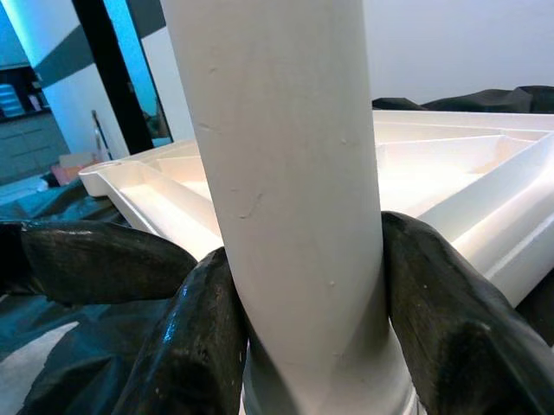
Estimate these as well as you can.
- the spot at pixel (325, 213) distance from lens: 6cm
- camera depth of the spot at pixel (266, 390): 8cm
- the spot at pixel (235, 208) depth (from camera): 7cm
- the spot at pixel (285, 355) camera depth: 7cm
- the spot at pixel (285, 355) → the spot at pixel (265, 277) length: 2cm
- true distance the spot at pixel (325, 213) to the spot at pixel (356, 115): 2cm
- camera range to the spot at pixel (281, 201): 6cm
